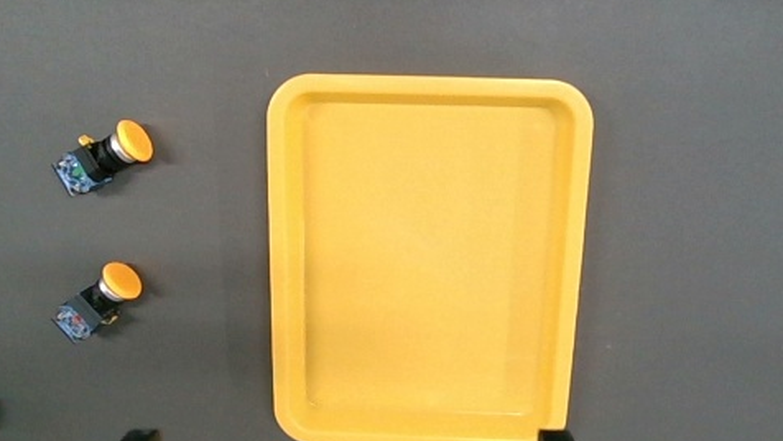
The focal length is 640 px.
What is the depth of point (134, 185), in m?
0.575
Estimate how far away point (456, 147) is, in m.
0.549
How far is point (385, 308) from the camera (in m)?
0.585
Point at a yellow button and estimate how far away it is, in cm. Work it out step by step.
Location: (135, 142)
Opposite edges: (119, 124), (150, 156)
Size in pixels = sqrt((150 - 119)**2 + (156 - 124)**2) = 45 px
Actual size ~ 3.6 cm
Depth = focal length * actual size / size in pixels = 640 * 3.6 / 45 = 51.2 cm
